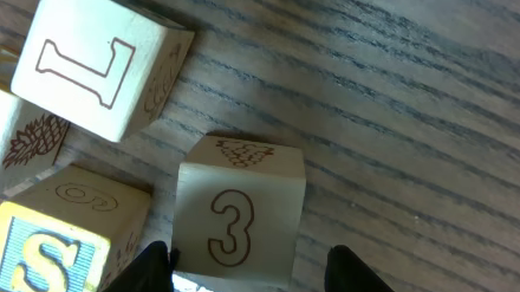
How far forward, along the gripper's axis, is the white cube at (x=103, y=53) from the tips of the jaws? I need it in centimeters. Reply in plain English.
Looking down the gripper's axis, the fingertips are behind the white cube at (x=103, y=53) by 1.3 centimetres.
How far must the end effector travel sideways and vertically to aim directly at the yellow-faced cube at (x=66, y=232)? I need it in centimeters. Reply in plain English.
In its own frame, the gripper should go toward the yellow-faced cube at (x=66, y=232) by 4.8 centimetres left and 0.6 centimetres up.
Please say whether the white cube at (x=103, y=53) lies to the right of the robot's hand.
nope
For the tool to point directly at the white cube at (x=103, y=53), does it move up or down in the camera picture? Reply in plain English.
In the wrist camera image, pointing straight at the white cube at (x=103, y=53) requires the gripper to move up.
